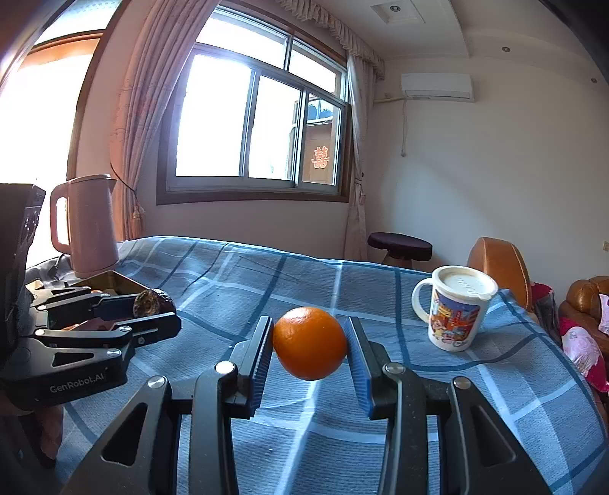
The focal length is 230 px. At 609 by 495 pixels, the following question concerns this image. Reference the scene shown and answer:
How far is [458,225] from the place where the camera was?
1.91 metres

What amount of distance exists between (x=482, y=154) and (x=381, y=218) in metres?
1.33

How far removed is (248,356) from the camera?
0.09m

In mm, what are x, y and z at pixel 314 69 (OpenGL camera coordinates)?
(77, 1887, -1705)

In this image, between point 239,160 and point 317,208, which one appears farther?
point 317,208

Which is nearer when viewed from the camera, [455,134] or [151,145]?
[151,145]

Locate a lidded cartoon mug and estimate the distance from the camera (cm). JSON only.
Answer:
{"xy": [455, 308], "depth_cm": 24.0}

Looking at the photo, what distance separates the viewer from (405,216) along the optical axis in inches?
89.54

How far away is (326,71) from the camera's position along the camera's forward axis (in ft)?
6.01

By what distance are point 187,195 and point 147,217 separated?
26.8 centimetres

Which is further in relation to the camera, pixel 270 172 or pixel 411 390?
pixel 270 172

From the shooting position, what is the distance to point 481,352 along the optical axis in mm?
237

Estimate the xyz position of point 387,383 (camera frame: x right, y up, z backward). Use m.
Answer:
(0.028, -0.042, -0.070)

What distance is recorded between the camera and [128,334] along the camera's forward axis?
0.10 m

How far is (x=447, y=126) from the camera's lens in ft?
5.68

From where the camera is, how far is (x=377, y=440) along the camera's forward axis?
146mm

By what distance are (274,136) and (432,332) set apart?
1.77m

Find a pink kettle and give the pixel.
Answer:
(86, 225)

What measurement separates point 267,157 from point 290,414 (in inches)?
69.42
